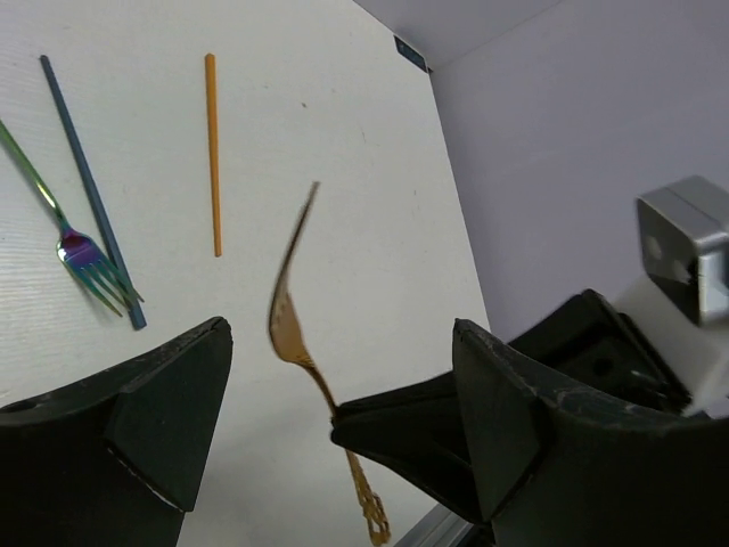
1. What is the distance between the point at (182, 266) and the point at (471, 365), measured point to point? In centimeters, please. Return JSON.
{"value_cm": 27.1}
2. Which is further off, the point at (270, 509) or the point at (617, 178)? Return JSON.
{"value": "point at (617, 178)"}
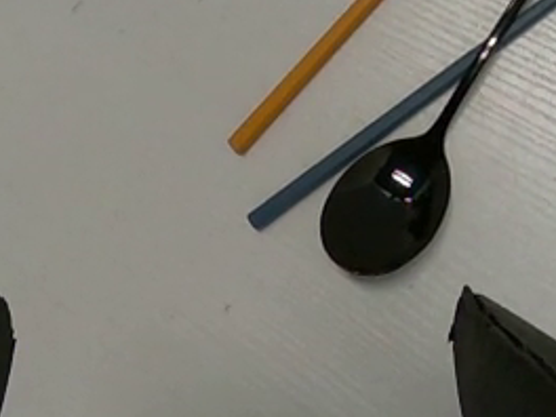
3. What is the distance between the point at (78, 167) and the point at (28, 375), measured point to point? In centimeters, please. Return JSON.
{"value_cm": 9.1}
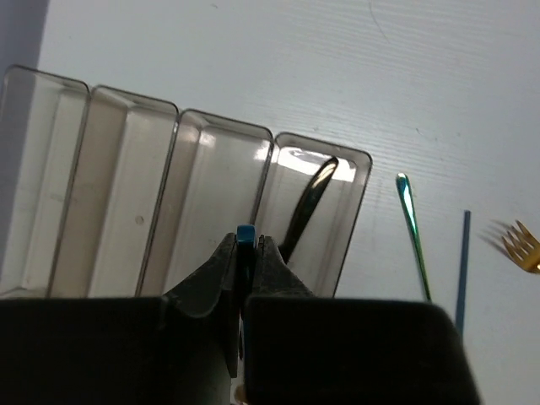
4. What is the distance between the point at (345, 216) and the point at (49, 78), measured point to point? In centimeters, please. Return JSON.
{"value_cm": 32.3}
